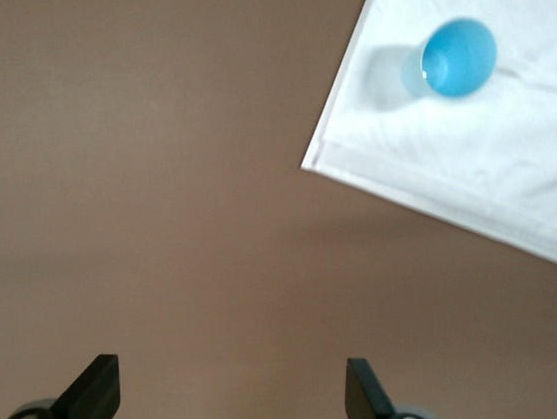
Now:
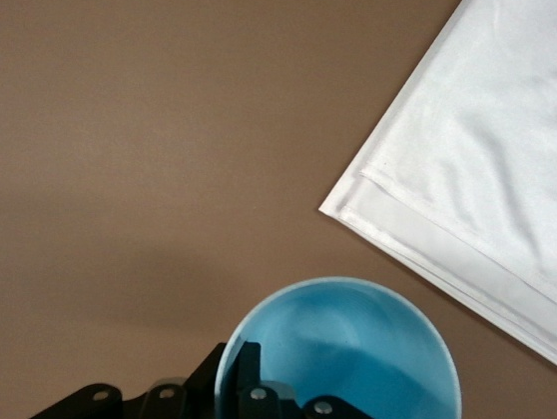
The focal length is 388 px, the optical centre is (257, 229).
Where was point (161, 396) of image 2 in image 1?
on the gripper
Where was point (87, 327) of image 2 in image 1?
[172, 276]
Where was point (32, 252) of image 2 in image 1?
[123, 239]
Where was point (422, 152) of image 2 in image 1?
[358, 114]
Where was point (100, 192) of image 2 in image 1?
[157, 190]
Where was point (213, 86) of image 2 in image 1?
[213, 102]
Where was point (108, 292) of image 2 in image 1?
[180, 251]
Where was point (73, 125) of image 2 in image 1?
[126, 150]
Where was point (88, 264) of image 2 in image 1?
[162, 237]
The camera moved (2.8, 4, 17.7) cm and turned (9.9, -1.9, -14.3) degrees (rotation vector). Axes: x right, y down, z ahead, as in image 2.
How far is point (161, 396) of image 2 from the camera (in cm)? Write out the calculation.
Same point in image 1: it moves with the camera, so can't triangulate
Depth by eye ≈ 11.5 cm
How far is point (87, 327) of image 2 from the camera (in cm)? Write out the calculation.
Same point in image 1: (172, 276)
Lens distortion: small
Without the rotation = (172, 276) rotated by (-9.9, 1.9, 14.3) degrees = (165, 323)
Disparity in x = 165 - 87 = 78 px
Pixels from centre = 165 - 257 = -92 px
Depth = (focal length × move right - pixels from centre × move ahead) / disparity = (388 × 2.8 - (-92) × 17.7) / 78 = (1086.4 - (-1628.4)) / 78 = 2714.8 / 78 = 34.8 cm
